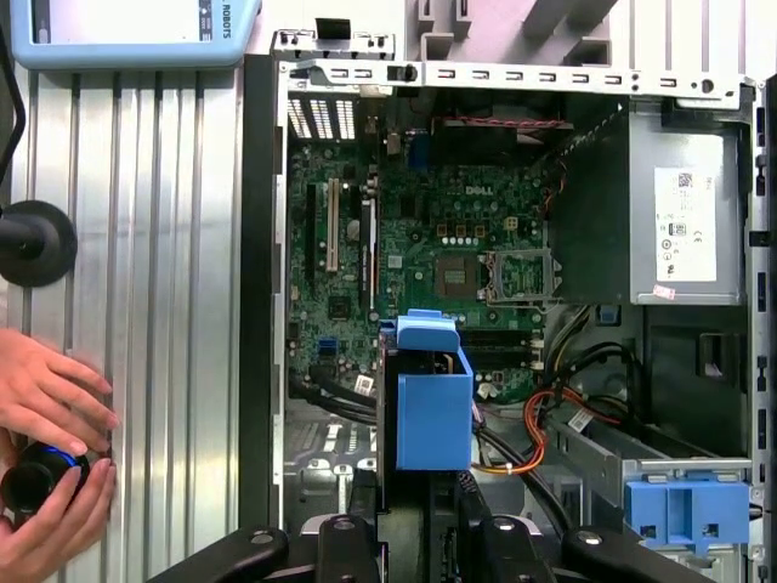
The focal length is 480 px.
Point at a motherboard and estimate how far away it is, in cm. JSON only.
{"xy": [395, 233], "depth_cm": 45.9}
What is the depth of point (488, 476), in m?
0.476
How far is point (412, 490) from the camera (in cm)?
13.5
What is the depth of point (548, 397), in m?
0.449
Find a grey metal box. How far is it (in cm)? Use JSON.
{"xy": [646, 211], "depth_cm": 32.6}
